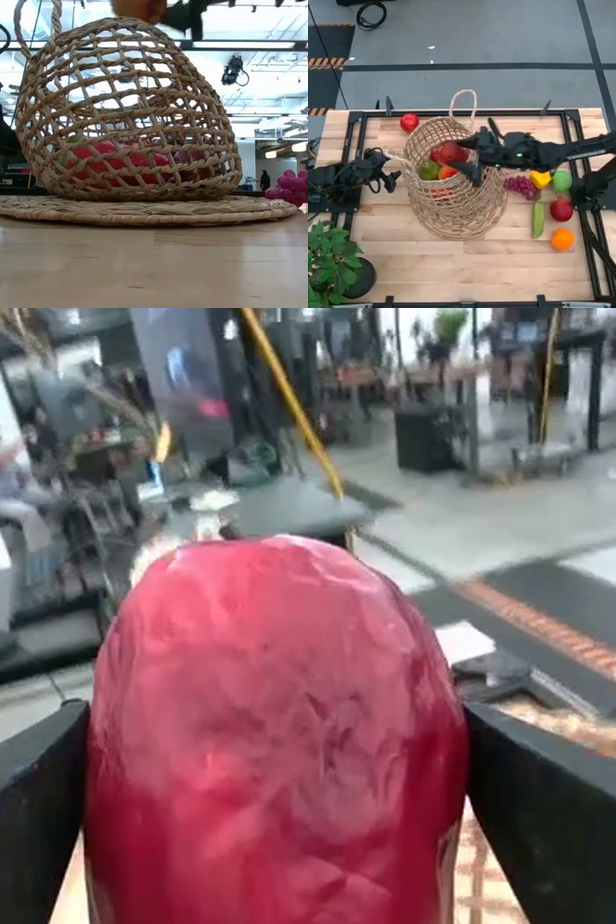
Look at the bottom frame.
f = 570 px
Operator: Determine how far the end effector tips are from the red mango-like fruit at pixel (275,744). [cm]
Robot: 3.4 centimeters in a straight line.
